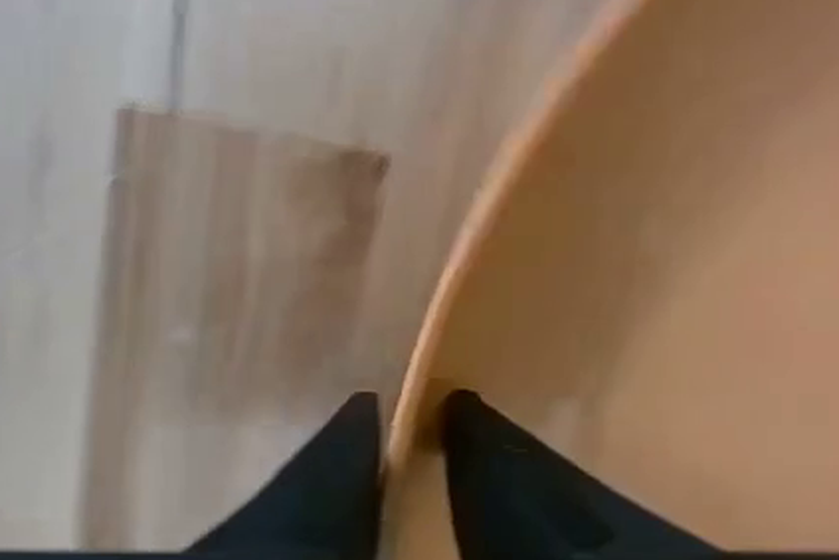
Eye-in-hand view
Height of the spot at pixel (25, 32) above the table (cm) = 0.0
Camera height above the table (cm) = 11.2
